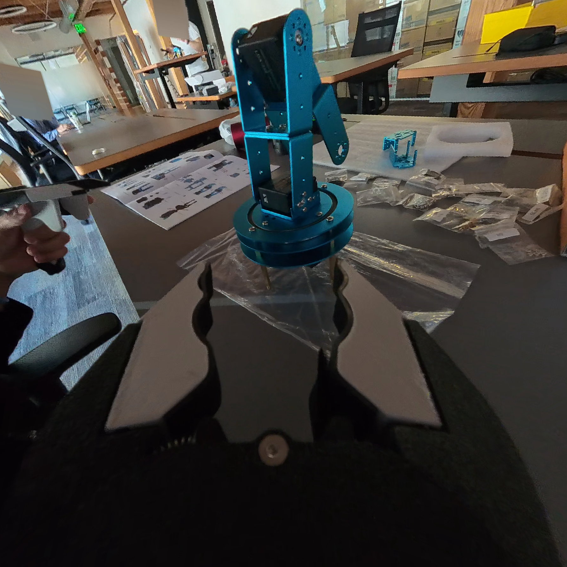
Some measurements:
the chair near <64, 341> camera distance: 44.9 cm
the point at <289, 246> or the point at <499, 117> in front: The point at <289, 246>
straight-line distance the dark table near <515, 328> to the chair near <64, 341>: 63.1 cm
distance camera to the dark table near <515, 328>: 20.5 cm
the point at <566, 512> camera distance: 13.0 cm
